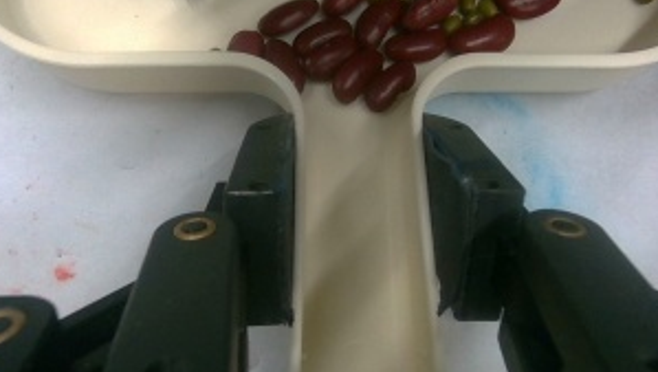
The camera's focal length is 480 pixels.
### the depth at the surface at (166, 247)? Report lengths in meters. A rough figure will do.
around 0.06m

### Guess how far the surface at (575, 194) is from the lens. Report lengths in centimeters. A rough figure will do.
around 12cm

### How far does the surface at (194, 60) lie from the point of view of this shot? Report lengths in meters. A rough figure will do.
around 0.09m

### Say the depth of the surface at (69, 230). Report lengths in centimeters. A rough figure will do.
around 11cm

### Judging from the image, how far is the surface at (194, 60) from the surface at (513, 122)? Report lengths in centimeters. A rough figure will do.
around 8cm

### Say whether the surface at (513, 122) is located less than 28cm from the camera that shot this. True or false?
true

